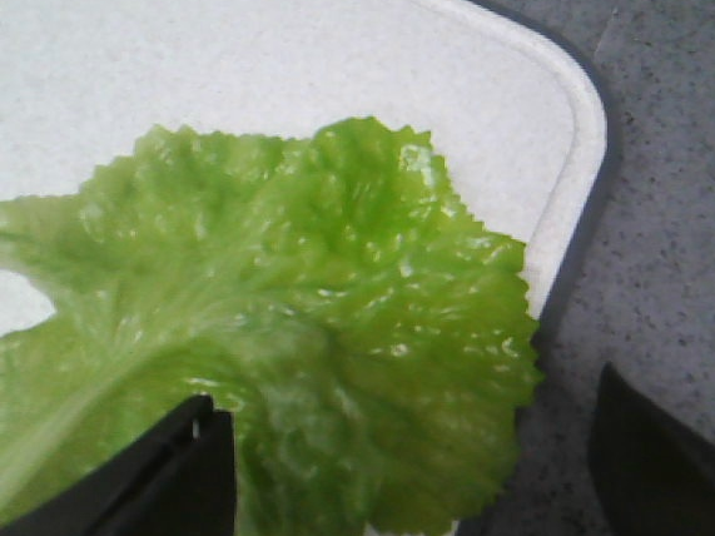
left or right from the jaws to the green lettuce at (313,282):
left
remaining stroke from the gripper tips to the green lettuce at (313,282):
3 centimetres
